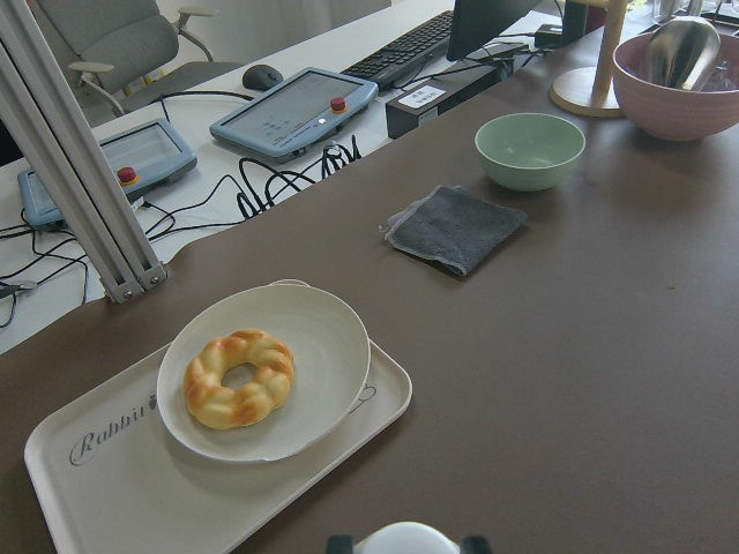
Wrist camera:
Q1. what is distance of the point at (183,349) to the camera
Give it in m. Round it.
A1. 0.53

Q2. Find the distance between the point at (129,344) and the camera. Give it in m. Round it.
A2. 0.57

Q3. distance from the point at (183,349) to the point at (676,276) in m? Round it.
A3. 0.51

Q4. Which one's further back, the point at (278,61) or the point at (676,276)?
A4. point at (278,61)

